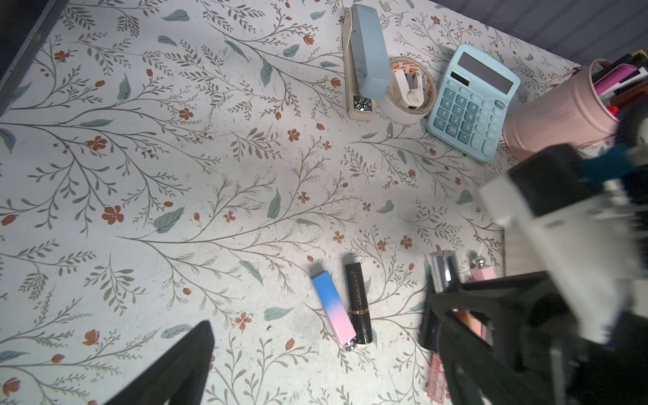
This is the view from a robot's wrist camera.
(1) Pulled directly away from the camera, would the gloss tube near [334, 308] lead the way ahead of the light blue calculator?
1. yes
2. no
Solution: 2.
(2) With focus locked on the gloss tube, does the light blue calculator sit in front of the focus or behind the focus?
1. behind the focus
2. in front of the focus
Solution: 1.
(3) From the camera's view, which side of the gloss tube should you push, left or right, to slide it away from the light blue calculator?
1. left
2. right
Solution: 2.
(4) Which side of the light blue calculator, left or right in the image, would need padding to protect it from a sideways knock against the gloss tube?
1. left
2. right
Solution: 1.
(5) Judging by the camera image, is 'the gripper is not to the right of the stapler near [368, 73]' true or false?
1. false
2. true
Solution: 2.
